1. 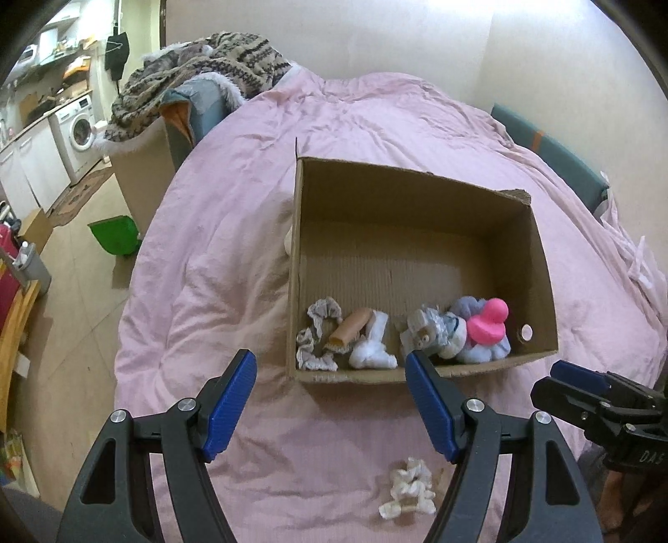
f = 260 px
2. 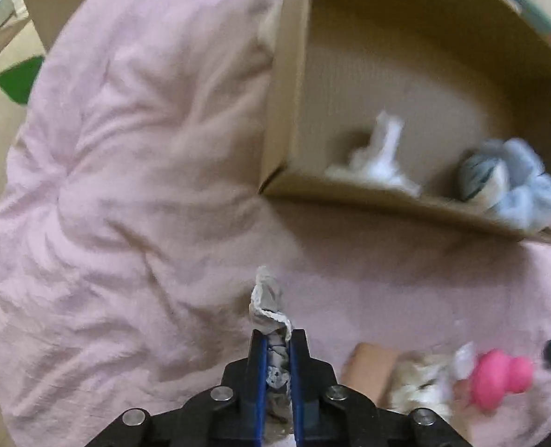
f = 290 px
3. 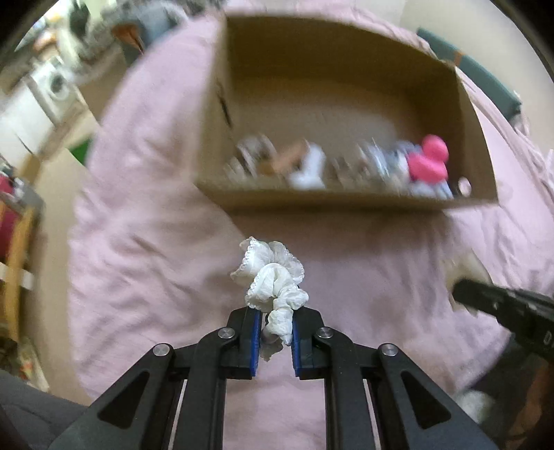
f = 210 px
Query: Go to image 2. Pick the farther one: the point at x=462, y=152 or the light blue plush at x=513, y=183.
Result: The point at x=462, y=152 sits farther back.
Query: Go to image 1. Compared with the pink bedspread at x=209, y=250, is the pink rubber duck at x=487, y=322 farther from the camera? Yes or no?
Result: No
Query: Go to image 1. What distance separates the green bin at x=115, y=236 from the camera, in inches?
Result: I'd say 30.9 inches.
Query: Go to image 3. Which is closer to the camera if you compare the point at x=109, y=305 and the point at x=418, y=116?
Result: The point at x=109, y=305 is nearer the lens.
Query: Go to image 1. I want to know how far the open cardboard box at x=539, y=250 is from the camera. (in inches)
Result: I'd say 9.1 inches.
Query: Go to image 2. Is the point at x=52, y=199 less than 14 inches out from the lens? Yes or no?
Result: Yes
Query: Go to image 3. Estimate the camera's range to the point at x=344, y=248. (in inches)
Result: Its depth is about 7.4 inches.
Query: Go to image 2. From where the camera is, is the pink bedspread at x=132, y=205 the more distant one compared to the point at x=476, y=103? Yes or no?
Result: No
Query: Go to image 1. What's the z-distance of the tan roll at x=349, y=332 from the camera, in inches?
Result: Roughly 9.6 inches.
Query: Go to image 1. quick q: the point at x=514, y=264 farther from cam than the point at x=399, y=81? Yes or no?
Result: No
